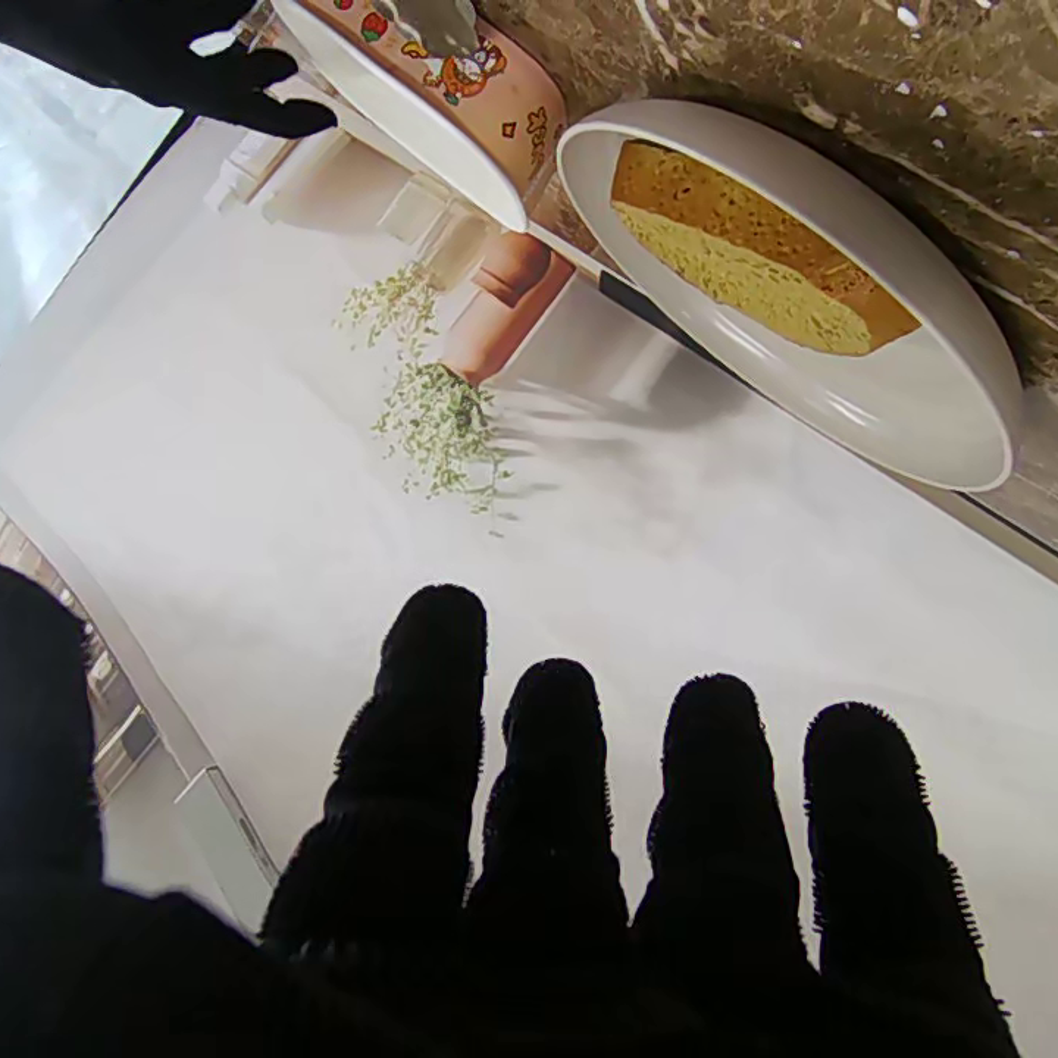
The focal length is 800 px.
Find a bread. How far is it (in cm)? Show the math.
Pixel: (710, 225)
Opposite edges: (616, 166), (883, 344)
Apparent span = sqrt((883 - 616)^2 + (344 - 166)^2) = 321 px
Actual span: about 13.9 cm
Distance from the camera = focal length * actual span / apparent span = 800 * 13.9 / 321 = 34.6 cm
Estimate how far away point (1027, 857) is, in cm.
55.5
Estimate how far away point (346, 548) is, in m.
0.844
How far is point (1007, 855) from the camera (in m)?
0.558
